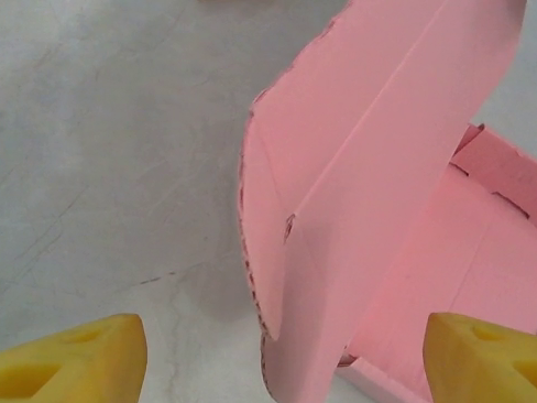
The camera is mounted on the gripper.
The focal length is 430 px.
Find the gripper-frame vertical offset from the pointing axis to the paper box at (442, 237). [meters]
Down: 0.073 m
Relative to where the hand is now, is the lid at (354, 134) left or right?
Right
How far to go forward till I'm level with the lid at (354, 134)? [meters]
Roughly 0.044 m
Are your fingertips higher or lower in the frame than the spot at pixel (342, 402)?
Higher
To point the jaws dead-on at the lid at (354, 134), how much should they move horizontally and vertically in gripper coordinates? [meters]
Right: 0.020 m and up: 0.030 m
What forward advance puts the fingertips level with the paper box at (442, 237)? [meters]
Roughly 0.145 m
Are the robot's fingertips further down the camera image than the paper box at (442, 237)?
Yes
